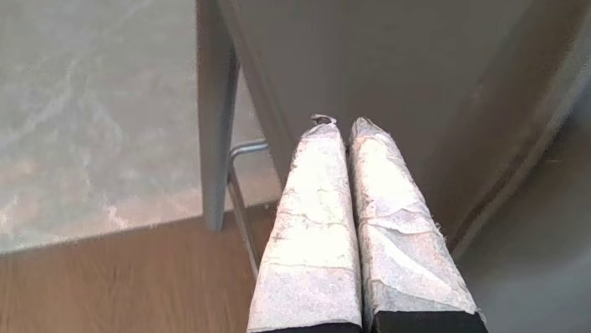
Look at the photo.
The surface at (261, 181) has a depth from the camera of 96 centimeters.
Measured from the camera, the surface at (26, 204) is 87 centimeters away.
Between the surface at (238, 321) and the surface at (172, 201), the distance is 23 centimeters.
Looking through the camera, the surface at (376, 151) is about 12 centimeters away.
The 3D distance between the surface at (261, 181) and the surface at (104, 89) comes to 36 centimeters.
